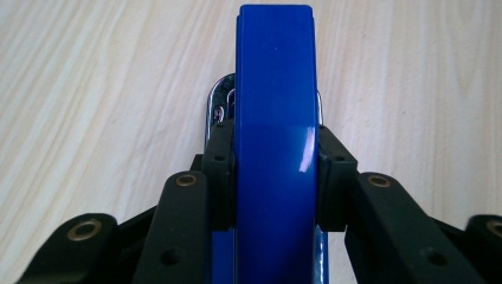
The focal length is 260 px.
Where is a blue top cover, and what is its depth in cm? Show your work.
Location: (276, 88)
Opposite edges: (235, 144), (316, 144)
Span in pixels = 316 − 235 = 81 px
Actual span ≈ 2.4 cm
Distance = focal length × actual span / span in pixels = 260 × 2.4 / 81 = 7.7 cm
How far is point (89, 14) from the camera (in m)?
0.156
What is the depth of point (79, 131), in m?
0.133
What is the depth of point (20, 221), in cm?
12.0
